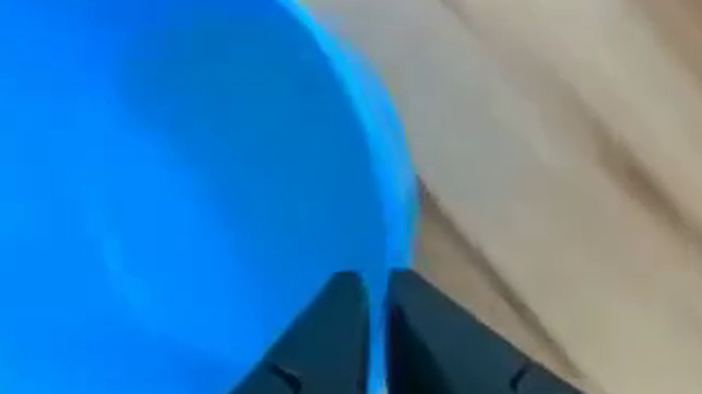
distance camera to the point at <189, 52>:
160 mm
the point at <302, 133> camera distance:
159 mm
nearer the camera, the point at <23, 253> or the point at <692, 7>:
the point at <692, 7>
depth at the point at <641, 240>:
151 mm
